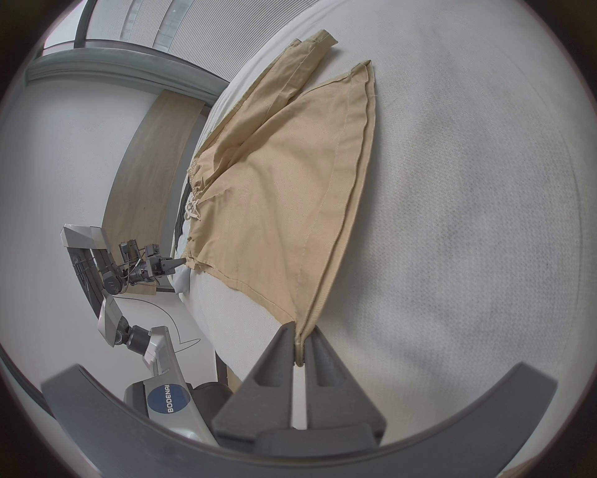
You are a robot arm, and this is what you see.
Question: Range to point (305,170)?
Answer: 13.8 cm, roughly.

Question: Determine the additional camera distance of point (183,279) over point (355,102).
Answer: Around 34.2 cm, I think.

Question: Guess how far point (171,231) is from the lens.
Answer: I'd say 85.0 cm.

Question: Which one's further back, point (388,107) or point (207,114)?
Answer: Probably point (207,114).

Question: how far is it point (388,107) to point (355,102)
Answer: Around 2.5 cm, point to point.

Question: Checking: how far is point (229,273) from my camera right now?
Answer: It's roughly 21.7 cm from the lens.

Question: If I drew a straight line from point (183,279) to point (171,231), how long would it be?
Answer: Looks like 62.4 cm.

